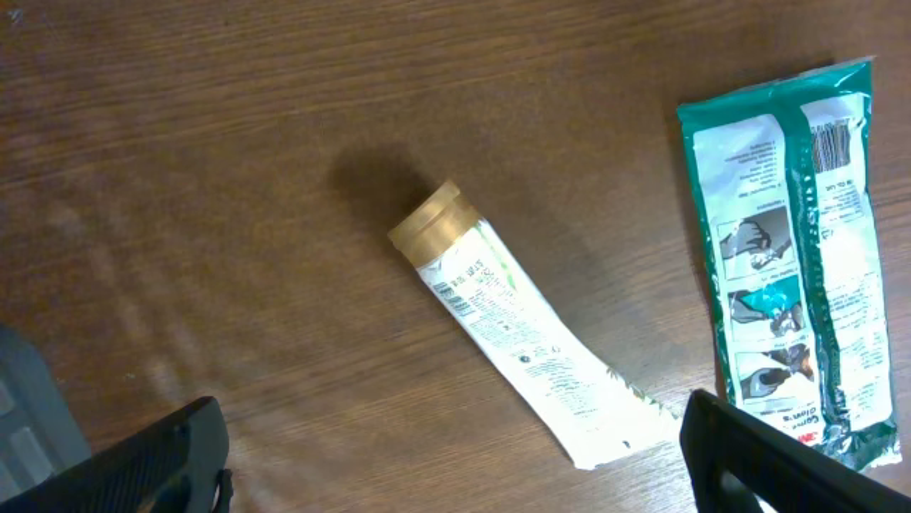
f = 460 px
**Operator here: in the gripper camera, should I jog up or down to aim at the small crinkly green packet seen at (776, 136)? Answer in a sentence.**
In the camera picture, the jaws need to travel toward the small crinkly green packet by going up.

**what in-plane offset gets the end effector aligned with the barcode seen at (833, 133) in the wrist cam view
Answer in a sentence.**
The lateral and vertical move bringing the gripper in line with the barcode seen at (833, 133) is 10.0 in to the right and 0.5 in up.

**Determine if the small crinkly green packet is positioned left of the end effector.**
No

**tcp to the gold cap along the approach axis, how far
Answer in a sentence.**
Along where the gripper points, the separation between its tips and the gold cap is 6.0 in.

